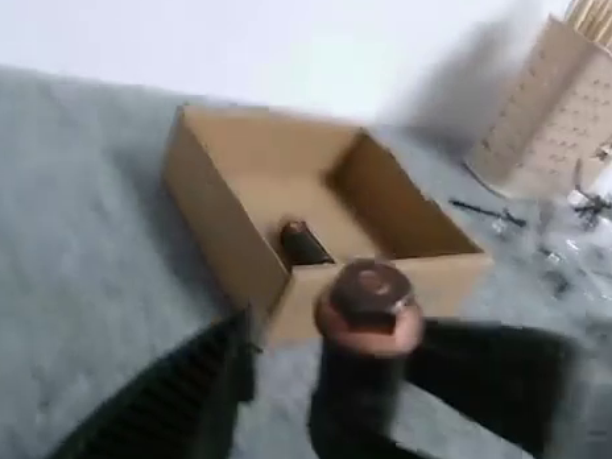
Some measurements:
1. What distance is the spot at 267,123 from the camera at (cm)? No need to be exact. Tell me briefly.
Looks like 40 cm.
2. i need the depth for the spot at 253,421
Report lengths in cm. No need to be exact. Tell me briefly.
25 cm or so.
3. Tell me the distance from the viewpoint to the spot at 132,230. Report lengths in cm. No need to be exact. Answer in a sentence.
That's 33 cm.
4. The spot at 223,412 is how far from the camera (cm)? No need to be exact. Answer in a sentence.
The spot at 223,412 sits about 10 cm away.
5. For the spot at 381,127 and the spot at 162,177, how much farther from the camera is the first (cm)? No need to be exact. Answer in a sentence.
My estimate is 24 cm.
6. Guess how far the spot at 479,315 is from the lens. Report lengths in cm. No need to be exact. Tell me briefly.
About 39 cm from the camera.
7. What is the distance between the spot at 267,123 and the spot at 223,412, measured point to point (cm)? No need to be exact. Answer in a sentence.
I get 32 cm.
